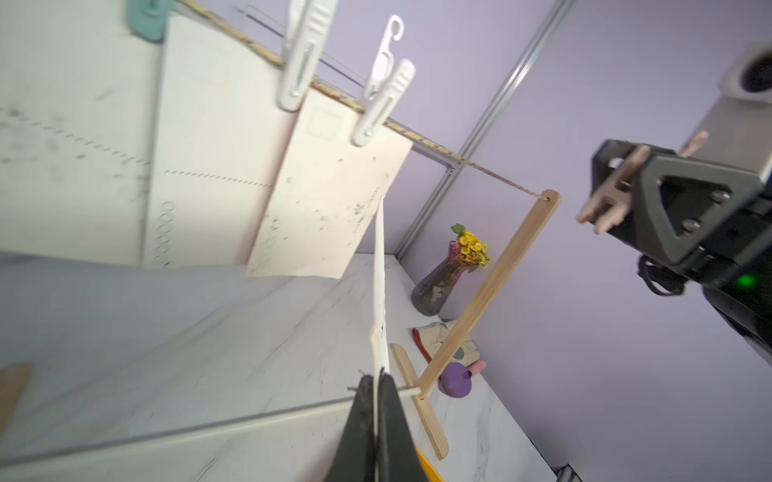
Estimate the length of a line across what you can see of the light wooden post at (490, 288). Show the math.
True size: about 44.4 cm
Endpoints: (420, 394), (555, 191)
Size in pixels = sqrt((555 - 420)^2 + (394 - 191)^2) = 244 px
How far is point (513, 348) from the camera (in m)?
0.755
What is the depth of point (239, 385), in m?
0.426
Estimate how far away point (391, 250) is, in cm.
102.3
